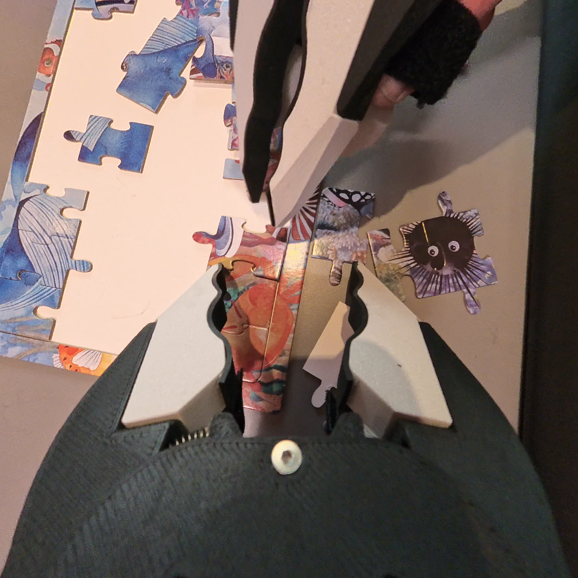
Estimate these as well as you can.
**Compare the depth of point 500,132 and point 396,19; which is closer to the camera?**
point 396,19

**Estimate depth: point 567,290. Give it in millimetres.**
129

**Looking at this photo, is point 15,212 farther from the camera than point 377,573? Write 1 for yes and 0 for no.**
1

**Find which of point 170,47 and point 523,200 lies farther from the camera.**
point 170,47

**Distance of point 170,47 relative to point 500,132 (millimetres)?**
230

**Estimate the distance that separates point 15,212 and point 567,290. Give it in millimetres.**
345

